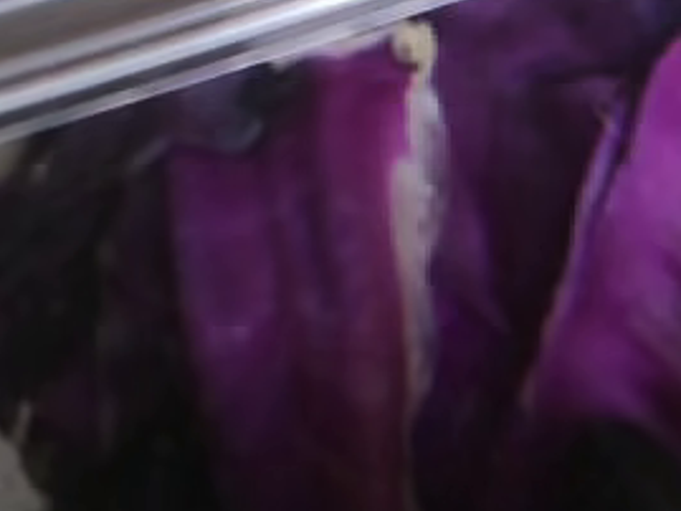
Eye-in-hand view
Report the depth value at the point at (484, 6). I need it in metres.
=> 0.116 metres or so.
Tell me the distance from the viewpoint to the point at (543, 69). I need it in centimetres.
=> 11.6 centimetres, roughly.
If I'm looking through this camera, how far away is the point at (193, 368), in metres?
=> It's 0.113 metres away.
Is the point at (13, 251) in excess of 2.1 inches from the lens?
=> Yes
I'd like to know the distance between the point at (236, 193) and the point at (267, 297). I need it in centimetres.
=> Best guess: 0.9 centimetres.
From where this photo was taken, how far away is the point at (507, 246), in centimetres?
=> It's 11.6 centimetres away.
